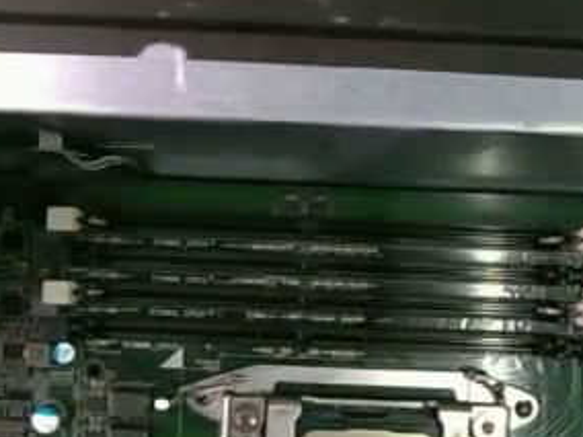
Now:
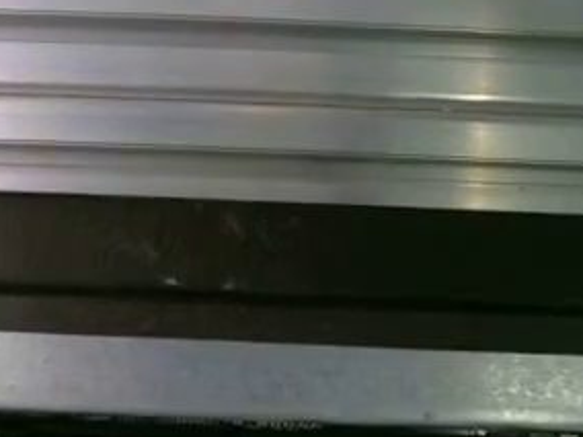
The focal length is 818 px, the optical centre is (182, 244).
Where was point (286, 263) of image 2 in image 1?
[425, 8]
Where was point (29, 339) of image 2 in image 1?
[231, 67]
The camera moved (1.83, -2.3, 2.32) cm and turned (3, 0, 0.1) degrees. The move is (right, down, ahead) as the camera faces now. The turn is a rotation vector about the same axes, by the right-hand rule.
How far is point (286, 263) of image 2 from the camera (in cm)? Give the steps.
In image 1: (425, 8)
Lens distortion: small
With the camera's turn undone = (425, 8) rotated by (-3, 0, -0.1) degrees = (421, 53)
Parallax in y = 53 − 263 = -210 px
Pixels from centre = 53 − 244 = -191 px
Depth = (focal length × move down − pixels from centre × move ahead) ÷ parallax = (818 × (-2.3) − (-191) × 2.32) ÷ (-210) = (-1881.4 − (-443.12)) ÷ (-210) = -1438.28 ÷ (-210) = 6.8 cm
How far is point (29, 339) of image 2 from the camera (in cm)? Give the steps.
In image 1: (231, 67)
Lens distortion: small
With the camera's turn undone = (231, 67) rotated by (-3, 0, -0.1) degrees = (230, 111)
Parallax in y = 111 − 339 = -228 px
Pixels from centre = 111 − 244 = -133 px
Depth = (focal length × move down − pixels from centre × move ahead) ÷ parallax = (818 × (-2.3) − (-133) × 2.32) ÷ (-228) = (-1881.4 − (-308.56)) ÷ (-228) = -1572.84 ÷ (-228) = 6.9 cm
